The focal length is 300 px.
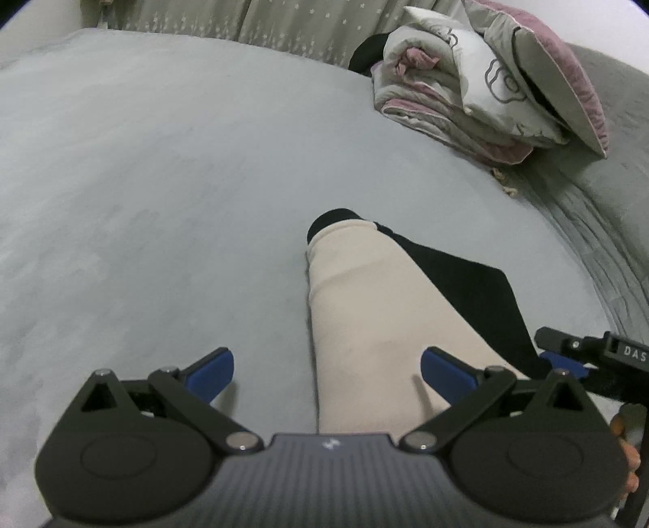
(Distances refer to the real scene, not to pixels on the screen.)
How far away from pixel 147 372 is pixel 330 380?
0.357 feet

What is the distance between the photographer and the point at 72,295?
15.5 centimetres

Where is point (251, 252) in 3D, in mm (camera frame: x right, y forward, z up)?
(-66, 242, 24)

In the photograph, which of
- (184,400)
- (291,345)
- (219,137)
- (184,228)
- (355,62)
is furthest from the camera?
(355,62)

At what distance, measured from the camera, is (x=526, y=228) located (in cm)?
53.7

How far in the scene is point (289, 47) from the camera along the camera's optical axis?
1.670 m

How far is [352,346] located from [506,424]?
0.379ft

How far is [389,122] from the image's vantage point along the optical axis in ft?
2.177

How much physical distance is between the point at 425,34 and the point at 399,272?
0.826m

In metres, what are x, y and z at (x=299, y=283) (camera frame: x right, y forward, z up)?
(-0.025, 0.239, -0.001)

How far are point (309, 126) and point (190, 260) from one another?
353 mm

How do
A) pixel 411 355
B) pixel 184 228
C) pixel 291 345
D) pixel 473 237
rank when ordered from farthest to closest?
pixel 473 237 > pixel 184 228 > pixel 291 345 > pixel 411 355

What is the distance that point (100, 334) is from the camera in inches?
5.85

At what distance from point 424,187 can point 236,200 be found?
0.311 metres

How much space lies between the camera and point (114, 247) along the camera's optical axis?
0.193m

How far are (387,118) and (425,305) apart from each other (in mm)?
663

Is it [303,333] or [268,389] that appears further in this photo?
[303,333]

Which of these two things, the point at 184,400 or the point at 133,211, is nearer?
the point at 184,400

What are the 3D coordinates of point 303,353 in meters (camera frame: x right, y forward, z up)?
(-0.019, 0.200, -0.048)

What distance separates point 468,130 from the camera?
27.86 inches

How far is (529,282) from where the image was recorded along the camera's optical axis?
15.66 inches

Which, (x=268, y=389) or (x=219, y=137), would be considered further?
(x=219, y=137)

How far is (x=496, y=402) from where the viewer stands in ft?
0.246
